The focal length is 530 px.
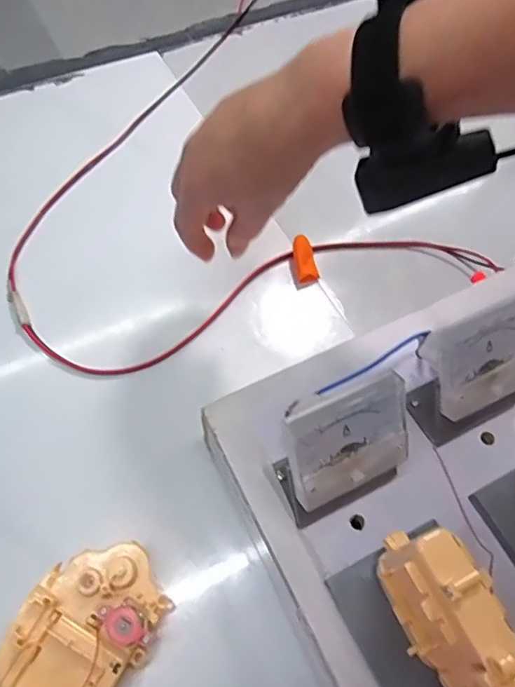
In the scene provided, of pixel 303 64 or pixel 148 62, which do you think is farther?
pixel 148 62

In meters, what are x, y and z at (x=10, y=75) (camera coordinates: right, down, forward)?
(-0.283, -0.307, 0.583)

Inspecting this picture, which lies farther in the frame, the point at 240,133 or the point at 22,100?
the point at 22,100

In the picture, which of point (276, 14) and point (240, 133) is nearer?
point (240, 133)

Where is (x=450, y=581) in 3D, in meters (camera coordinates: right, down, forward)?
(0.076, 0.094, 0.222)

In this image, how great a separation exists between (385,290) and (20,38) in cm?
51.1

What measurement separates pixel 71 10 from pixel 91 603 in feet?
2.336

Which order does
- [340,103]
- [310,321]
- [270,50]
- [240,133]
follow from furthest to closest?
1. [270,50]
2. [310,321]
3. [240,133]
4. [340,103]

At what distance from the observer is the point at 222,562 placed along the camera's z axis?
0.351m

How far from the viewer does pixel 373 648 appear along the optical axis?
0.277 meters

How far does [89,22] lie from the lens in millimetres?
682

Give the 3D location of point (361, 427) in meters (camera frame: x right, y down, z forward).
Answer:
(0.052, 0.042, 0.276)

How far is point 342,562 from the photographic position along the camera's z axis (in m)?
0.297

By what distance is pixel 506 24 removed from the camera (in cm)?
20.4

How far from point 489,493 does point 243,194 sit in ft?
0.729

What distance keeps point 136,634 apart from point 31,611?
0.201 ft

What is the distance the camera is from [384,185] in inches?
11.45

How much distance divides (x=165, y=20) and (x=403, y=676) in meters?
0.763

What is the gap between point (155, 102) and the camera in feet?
1.913

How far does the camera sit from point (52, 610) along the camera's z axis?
30.7 centimetres

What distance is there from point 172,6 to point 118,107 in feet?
0.771

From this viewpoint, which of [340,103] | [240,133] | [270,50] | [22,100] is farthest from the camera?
[270,50]

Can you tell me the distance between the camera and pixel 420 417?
0.338 meters
